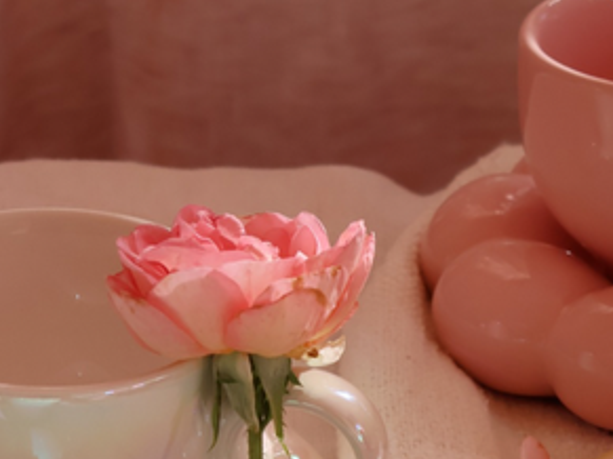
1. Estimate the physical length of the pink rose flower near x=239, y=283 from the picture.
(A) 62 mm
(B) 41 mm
(A) 62 mm
